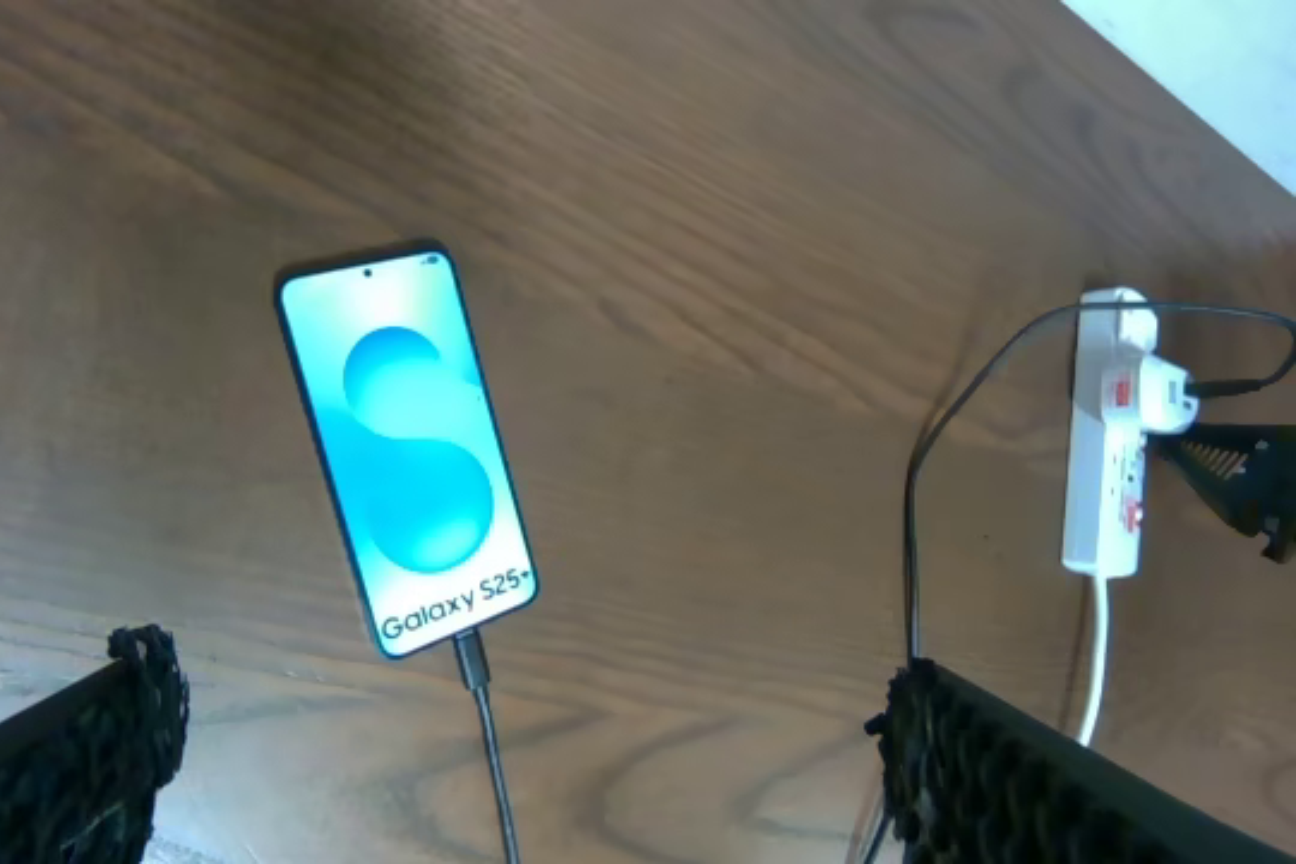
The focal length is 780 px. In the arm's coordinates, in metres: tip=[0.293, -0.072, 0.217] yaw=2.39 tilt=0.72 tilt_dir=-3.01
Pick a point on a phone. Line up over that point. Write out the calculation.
Phone: at (370, 303)
Going straight down, the gripper lands at: (237, 560)
Error right in the image ≈ 0.044 m
Error up in the image ≈ 0.100 m
Image right, in the arm's axes = (cos(yaw), sin(yaw)) = (cos(2.39), sin(2.39)) = (-0.731, 0.683)
Image up, in the arm's axes = (-sin(yaw), cos(yaw)) = (-0.683, -0.731)
Move = error right × image right + error up × image up = 0.044 × (-0.731, 0.683) + 0.100 × (-0.683, -0.731) = (-0.100, -0.043) m
Target = tip + move = (0.293, -0.072) + (-0.100, -0.043) = (0.193, -0.115) m
Distance to move = √((-0.100)² + (-0.043)²) = 0.109 m
Already lined up (within 0.02 m)? 0.109 ≥ 0.02, so no
